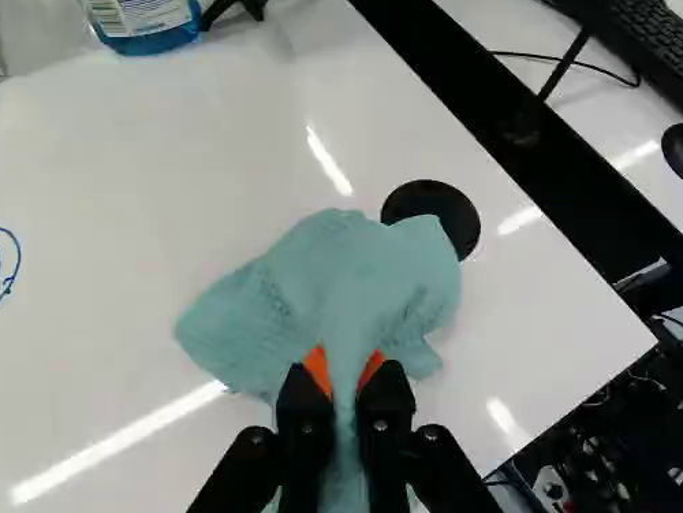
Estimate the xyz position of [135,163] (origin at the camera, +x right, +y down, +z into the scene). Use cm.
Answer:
(-19.4, -8.6, 32.3)

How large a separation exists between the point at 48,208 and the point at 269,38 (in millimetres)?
290

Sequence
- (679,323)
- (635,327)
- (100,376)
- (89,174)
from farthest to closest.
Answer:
(679,323), (89,174), (635,327), (100,376)

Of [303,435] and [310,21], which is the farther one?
[310,21]

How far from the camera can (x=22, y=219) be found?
11.58 inches

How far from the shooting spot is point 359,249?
19.6 cm

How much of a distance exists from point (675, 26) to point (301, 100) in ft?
1.427

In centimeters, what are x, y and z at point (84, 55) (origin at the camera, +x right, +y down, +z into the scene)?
(-28.6, -22.2, 38.7)

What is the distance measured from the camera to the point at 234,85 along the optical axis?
14.51 inches

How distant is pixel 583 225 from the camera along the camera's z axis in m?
0.362

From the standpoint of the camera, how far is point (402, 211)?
0.986 feet

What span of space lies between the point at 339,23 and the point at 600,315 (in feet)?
1.357

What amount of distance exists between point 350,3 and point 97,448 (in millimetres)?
554

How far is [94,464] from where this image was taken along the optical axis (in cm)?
20.9

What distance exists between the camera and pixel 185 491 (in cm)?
20.3

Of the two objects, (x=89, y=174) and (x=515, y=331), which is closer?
(x=515, y=331)

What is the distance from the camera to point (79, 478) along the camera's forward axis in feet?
0.673

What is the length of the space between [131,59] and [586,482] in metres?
1.151

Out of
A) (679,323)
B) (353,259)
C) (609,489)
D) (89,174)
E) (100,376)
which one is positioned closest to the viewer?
(353,259)

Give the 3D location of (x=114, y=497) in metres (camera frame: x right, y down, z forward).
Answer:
(-0.153, 0.161, 0.201)

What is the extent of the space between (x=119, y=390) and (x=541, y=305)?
13.23 inches

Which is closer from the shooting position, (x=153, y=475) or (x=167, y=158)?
(x=153, y=475)

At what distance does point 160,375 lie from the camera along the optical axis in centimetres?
23.7
